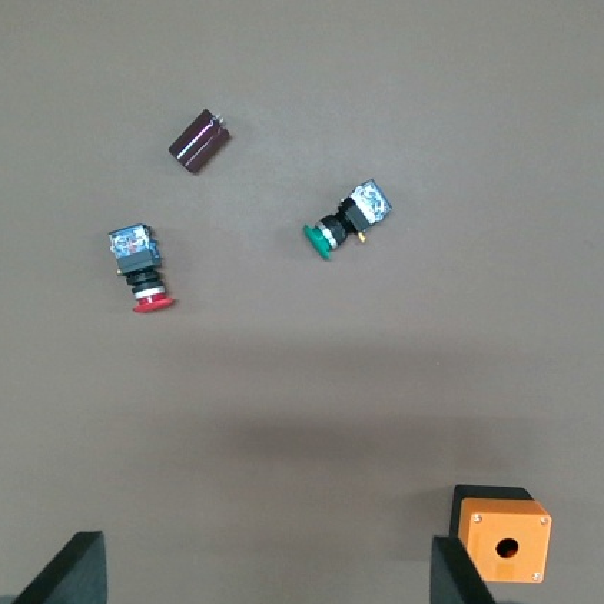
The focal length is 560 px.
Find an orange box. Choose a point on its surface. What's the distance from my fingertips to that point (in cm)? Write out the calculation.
Where the fingertips would meet: at (273, 547), depth: about 16.4 cm
Orange box: at (501, 525), depth: about 52.8 cm
Forward = object depth - fingertip depth = 52.8 - 16.4 = 36.4 cm
Right of the fingertips: about 19.4 cm
Down from the fingertips: about 11.3 cm
Distance = sqrt(forward^2 + right^2 + down^2) = sqrt(36.4^2 + 19.4^2 + 11.3^2) = 42.8 cm
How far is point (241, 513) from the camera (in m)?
0.585
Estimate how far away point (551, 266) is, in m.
0.539
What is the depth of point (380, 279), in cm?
54.2
